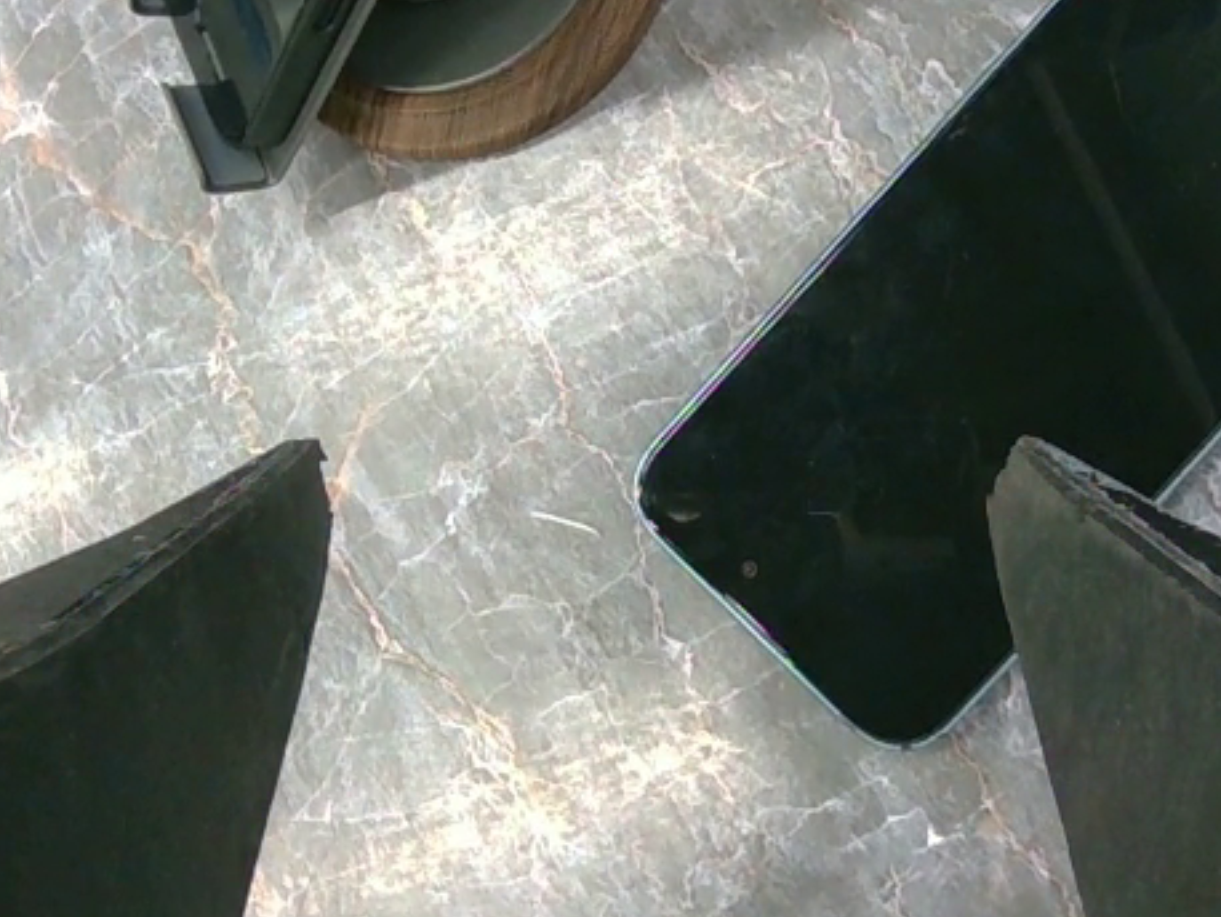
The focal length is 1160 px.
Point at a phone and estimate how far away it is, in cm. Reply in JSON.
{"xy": [1182, 166], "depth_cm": 19.9}
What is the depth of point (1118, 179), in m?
0.201
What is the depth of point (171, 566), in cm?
10.2
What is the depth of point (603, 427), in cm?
22.3
